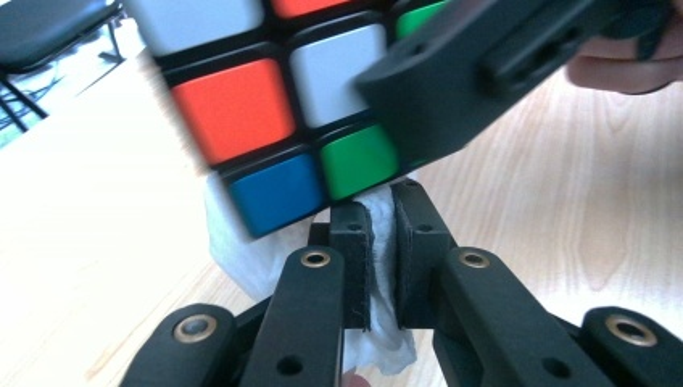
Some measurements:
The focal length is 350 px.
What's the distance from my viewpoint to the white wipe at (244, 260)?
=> The estimated depth of the white wipe at (244, 260) from the camera is 122 millimetres.
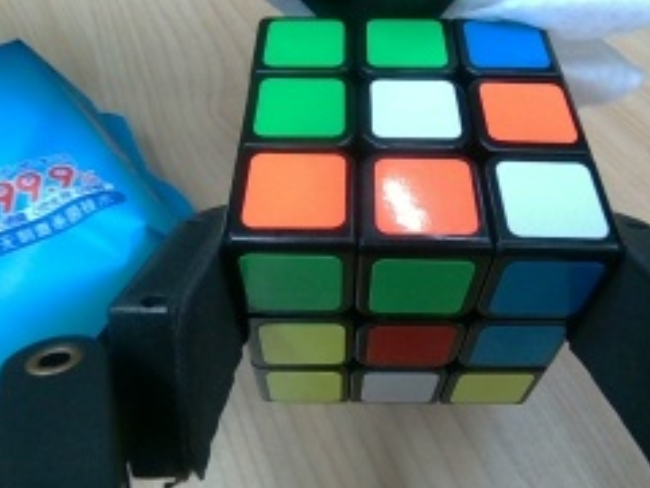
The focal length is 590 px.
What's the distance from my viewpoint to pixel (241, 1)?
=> The estimated depth of pixel (241, 1) from the camera is 342 millimetres.
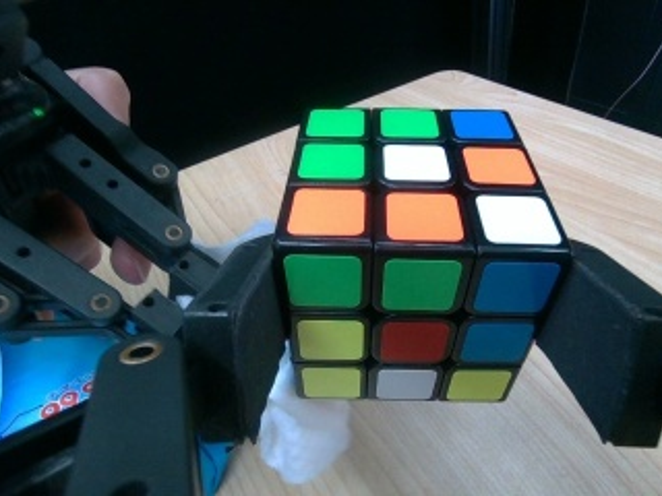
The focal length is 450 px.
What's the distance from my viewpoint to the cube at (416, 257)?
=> The estimated depth of the cube at (416, 257) from the camera is 74 millimetres.
